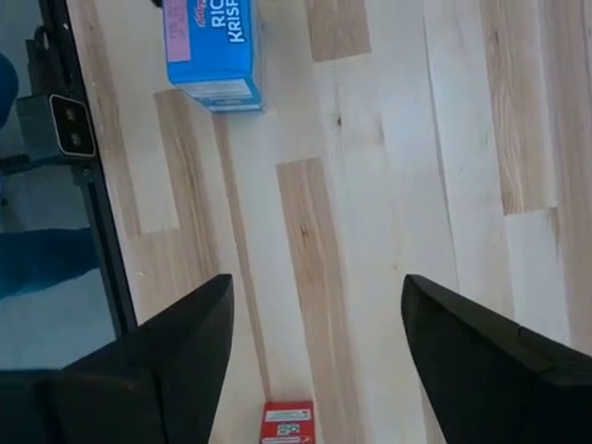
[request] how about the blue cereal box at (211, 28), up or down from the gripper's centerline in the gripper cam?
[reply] Up.
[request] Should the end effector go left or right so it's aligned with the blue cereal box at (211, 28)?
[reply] Left.
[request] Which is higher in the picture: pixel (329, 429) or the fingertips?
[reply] The fingertips.
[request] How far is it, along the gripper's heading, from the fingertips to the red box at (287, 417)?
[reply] 6.0 inches.
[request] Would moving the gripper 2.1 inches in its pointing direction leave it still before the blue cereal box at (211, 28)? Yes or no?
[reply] Yes.
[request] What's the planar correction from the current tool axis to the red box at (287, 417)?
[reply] Left 0.3 inches, down 8.1 inches.
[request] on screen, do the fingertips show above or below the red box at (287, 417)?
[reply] Above.
